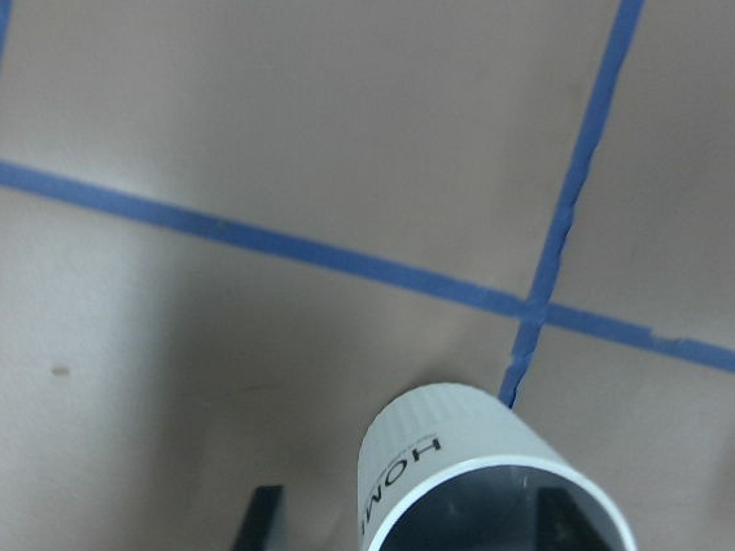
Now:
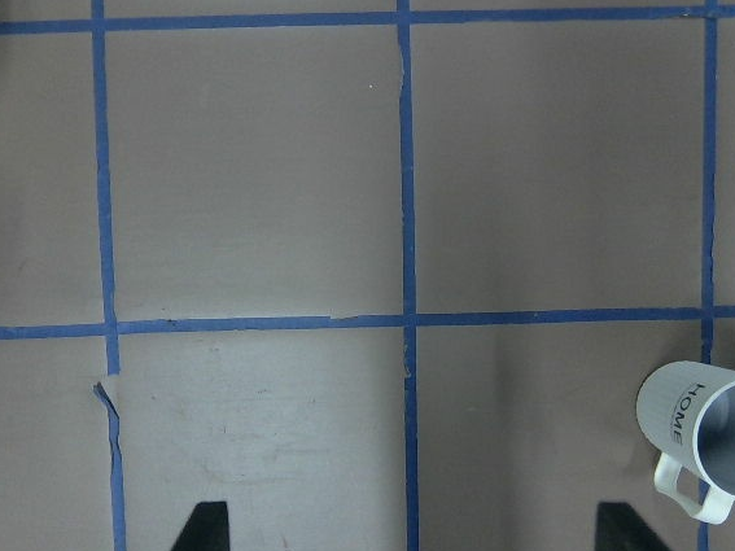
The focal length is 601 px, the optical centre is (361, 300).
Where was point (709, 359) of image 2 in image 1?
[513, 396]
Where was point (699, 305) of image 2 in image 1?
[524, 294]
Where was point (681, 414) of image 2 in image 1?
[380, 491]
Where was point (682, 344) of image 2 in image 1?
[474, 354]
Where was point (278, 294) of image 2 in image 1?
out of view
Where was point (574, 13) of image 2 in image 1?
out of view
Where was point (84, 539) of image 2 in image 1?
out of view
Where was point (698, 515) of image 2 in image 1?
out of view
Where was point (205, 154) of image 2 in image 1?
out of view
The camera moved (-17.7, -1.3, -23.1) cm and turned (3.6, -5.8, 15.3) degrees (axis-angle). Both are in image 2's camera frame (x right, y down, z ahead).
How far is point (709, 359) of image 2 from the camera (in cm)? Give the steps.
In image 1: (513, 396)
Lens distortion: small
Corrected for the turn = (513, 396) rotated by (-3.6, 5.8, -15.3) degrees = (607, 385)
Parallax in x = 607 - 709 = -102 px
Pixels from centre = 607 - 361 = 246 px
Depth = (focal length · move right - pixels from centre · move ahead) / parallax = (601 · (-17.7) - 246 · (-23.1)) / (-102) = (-10637.7 - (-5682.6)) / (-102) = -4955.1 / (-102) = 48.6 cm
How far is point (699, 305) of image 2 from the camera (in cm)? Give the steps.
In image 1: (524, 294)
Lens distortion: small
Corrected for the turn = (524, 294) rotated by (-3.6, 5.8, -15.3) degrees = (588, 279)
Parallax in x = 588 - 699 = -111 px
Pixels from centre = 588 - 361 = 227 px
Depth = (focal length · move right - pixels from centre · move ahead) / parallax = (601 · (-17.7) - 227 · (-23.1)) / (-111) = (-10637.7 - (-5243.7)) / (-111) = -5394 / (-111) = 48.6 cm
